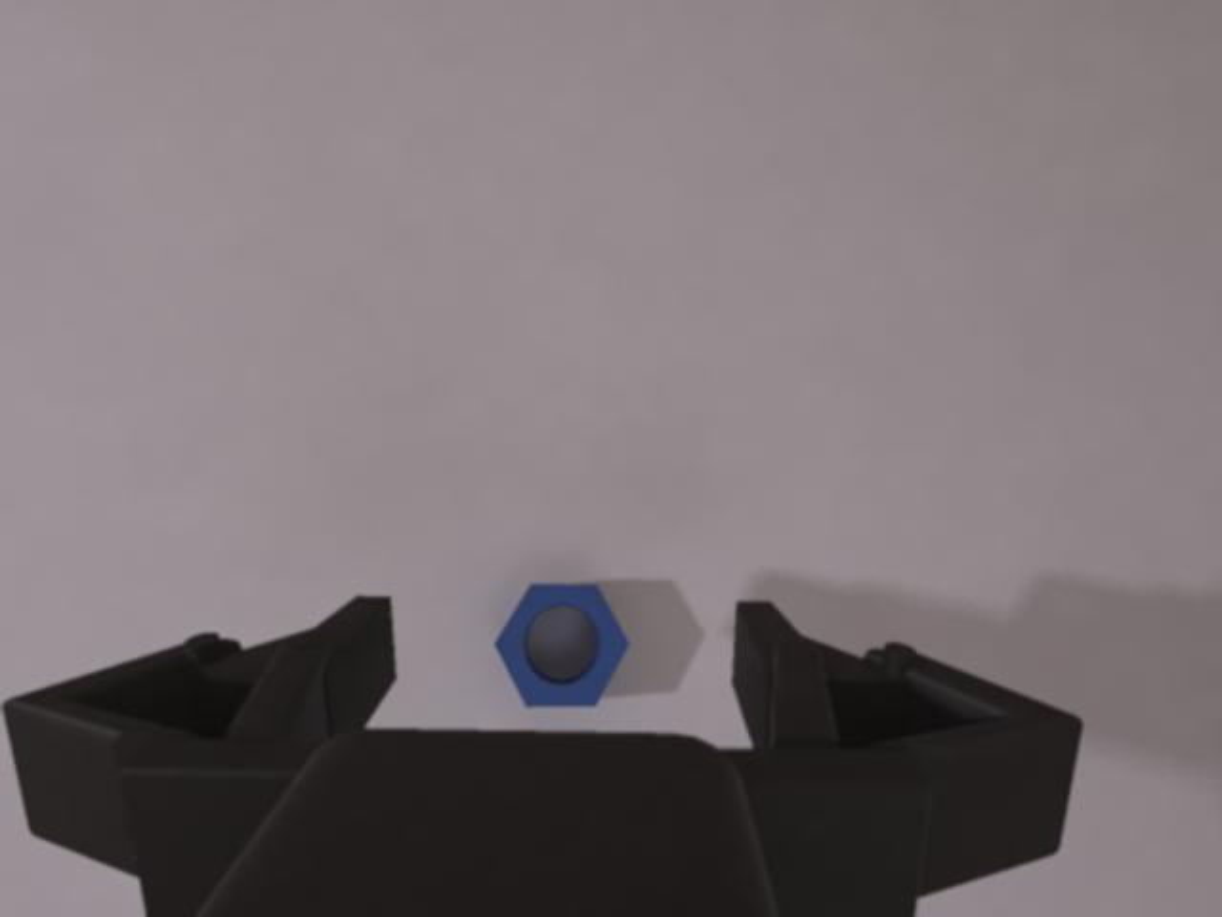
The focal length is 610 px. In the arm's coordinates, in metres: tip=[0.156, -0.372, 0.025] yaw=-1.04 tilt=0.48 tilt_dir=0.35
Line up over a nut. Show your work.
Nut: at (583, 686)
Spot straight below the gripper: (561, 633)
Gap right in the image ≈ 0.007 m
Gap up in the image ≈ -0.013 m
Image right, in the arm's axes = (cos(yaw), sin(yaw)) = (cos(-1.04), sin(-1.04)) = (0.506, -0.862)
Image up, in the arm's axes = (-sin(yaw), cos(yaw)) = (0.862, 0.506)
Move = gap right × image right + gap up × image up = 0.007 × (0.506, -0.862) + (-0.013) × (0.862, 0.506) = (-0.008, -0.013) m
Goal = tip + move = (0.156, -0.372) + (-0.008, -0.013) = (0.148, -0.385) m
Distance to move = √((-0.008)² + (-0.013)²) = 0.015 m
Lined up already (within 0.02 m)? 0.015 < 0.02, so yes
